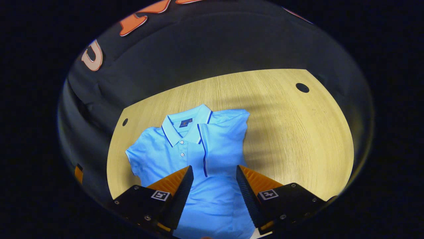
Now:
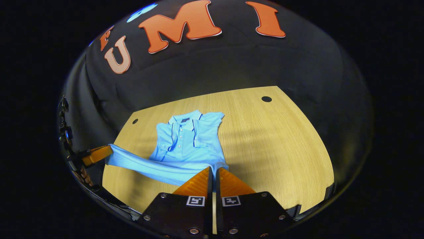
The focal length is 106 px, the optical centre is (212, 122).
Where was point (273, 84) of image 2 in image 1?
[302, 67]
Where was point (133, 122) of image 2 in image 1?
[123, 124]
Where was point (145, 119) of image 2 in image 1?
[135, 117]
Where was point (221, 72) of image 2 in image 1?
[236, 44]
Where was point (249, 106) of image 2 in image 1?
[283, 98]
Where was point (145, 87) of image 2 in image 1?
[129, 77]
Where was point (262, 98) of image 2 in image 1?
[297, 86]
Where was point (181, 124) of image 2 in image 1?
[180, 130]
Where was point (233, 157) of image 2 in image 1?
hidden
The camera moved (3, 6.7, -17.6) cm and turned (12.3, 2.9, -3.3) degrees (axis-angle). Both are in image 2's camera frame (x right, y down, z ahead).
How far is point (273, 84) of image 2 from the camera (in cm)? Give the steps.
Match in image 1: (302, 67)
Lens distortion: too large to triangulate
Estimated depth ≈ 51.7 cm
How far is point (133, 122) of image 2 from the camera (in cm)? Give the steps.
Match in image 1: (123, 124)
Lens distortion: too large to triangulate
Estimated depth ≈ 55.9 cm
